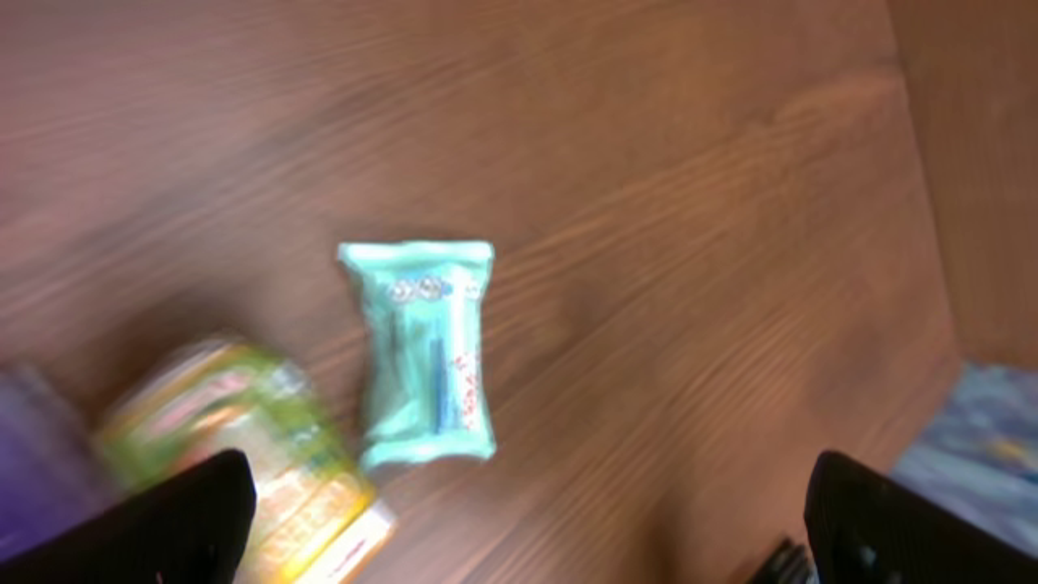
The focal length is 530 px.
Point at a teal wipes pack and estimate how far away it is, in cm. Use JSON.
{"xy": [424, 278], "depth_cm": 28.4}
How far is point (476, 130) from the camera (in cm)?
33.0
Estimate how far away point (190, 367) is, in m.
0.224
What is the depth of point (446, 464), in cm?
32.3
